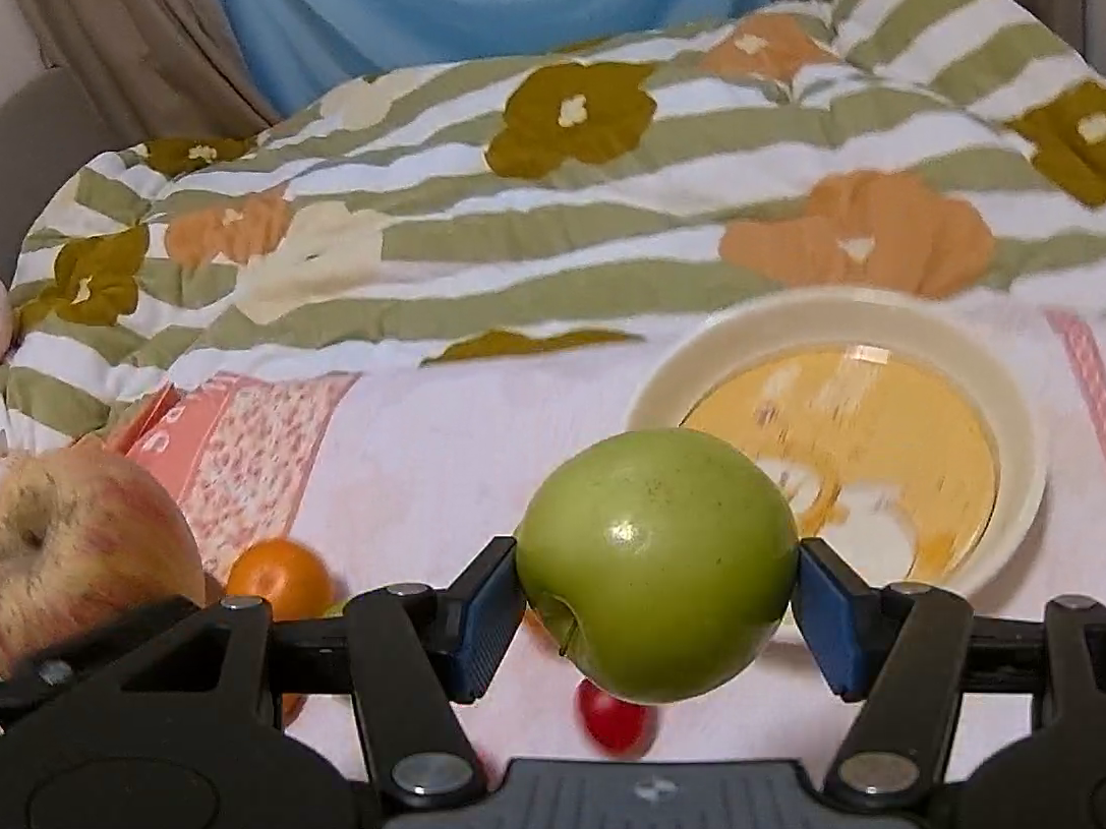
1. Would a depth camera at this viewpoint give the small red fruit at column 612, row 719 a greater depth reading than the green apple?
yes
2. Suppose a depth-based mist overlay is applied to the picture. Which of the green apple or the small red fruit at column 612, row 719 would be hidden less by the mist?
the green apple
